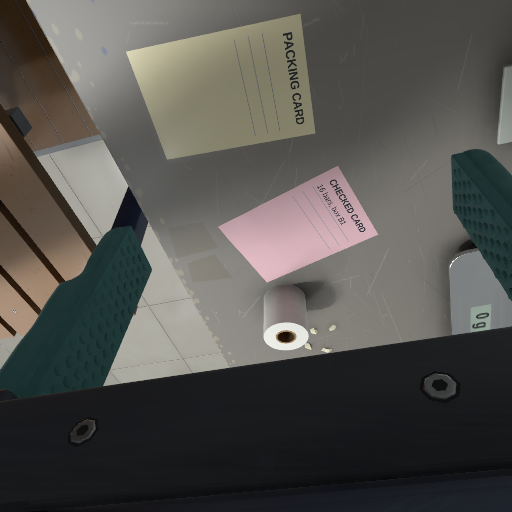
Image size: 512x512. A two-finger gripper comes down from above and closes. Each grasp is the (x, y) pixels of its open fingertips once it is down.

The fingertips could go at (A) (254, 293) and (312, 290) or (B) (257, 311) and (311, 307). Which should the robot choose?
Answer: B

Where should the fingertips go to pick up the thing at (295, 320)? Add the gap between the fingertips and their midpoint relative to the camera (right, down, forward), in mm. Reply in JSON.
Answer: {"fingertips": [[255, 317], [316, 315]], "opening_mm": 76, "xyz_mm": [37, 76, 560]}

